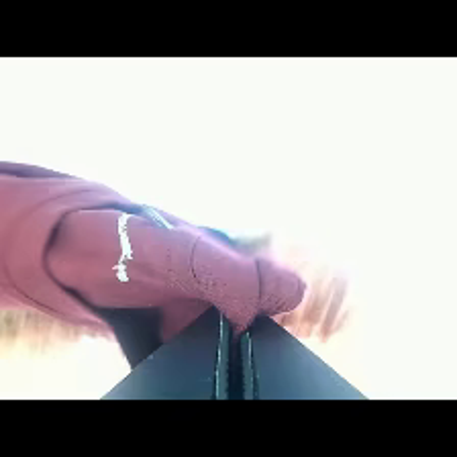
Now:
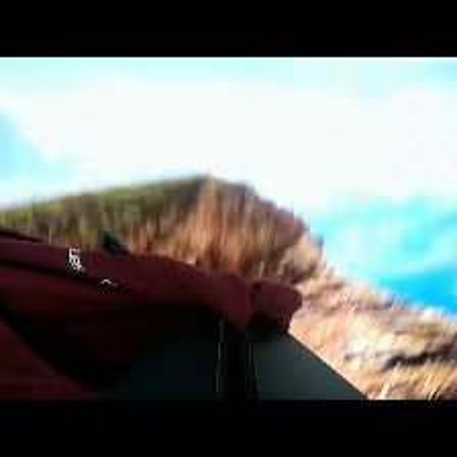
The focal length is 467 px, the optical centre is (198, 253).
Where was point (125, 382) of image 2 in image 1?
on the gripper
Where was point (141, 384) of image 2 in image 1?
on the gripper
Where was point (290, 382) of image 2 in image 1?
on the gripper
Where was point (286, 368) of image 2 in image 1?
on the gripper
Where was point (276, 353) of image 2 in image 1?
on the gripper
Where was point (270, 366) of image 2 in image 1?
on the gripper
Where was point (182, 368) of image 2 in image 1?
on the gripper
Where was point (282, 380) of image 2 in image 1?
on the gripper
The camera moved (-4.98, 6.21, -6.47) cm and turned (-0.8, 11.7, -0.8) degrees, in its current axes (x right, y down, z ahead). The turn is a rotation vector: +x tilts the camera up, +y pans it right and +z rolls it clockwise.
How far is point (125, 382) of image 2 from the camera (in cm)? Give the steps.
Match in image 1: it moves with the camera, so can't triangulate
Estimated depth ≈ 10.8 cm
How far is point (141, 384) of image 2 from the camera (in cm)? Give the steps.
Match in image 1: it moves with the camera, so can't triangulate
Estimated depth ≈ 10.7 cm
